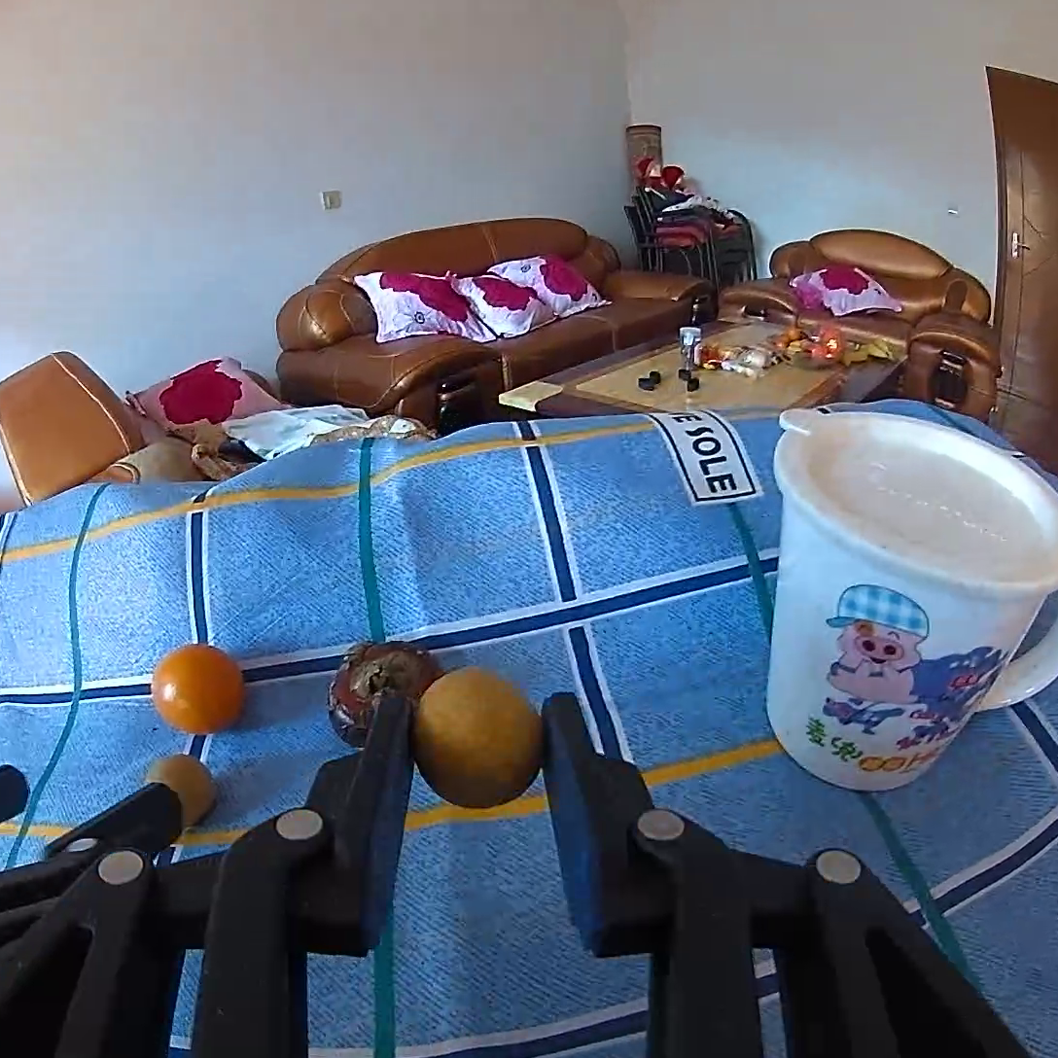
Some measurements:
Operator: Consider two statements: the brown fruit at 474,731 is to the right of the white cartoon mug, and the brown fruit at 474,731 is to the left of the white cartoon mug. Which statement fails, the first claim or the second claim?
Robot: The first claim
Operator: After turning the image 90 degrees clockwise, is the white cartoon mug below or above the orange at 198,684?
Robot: Below
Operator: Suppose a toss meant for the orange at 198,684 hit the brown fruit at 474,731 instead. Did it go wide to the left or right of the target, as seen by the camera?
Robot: Right
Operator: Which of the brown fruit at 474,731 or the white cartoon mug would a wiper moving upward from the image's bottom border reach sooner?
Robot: The brown fruit
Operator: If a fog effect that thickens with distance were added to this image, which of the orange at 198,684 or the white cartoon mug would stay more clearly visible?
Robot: The white cartoon mug
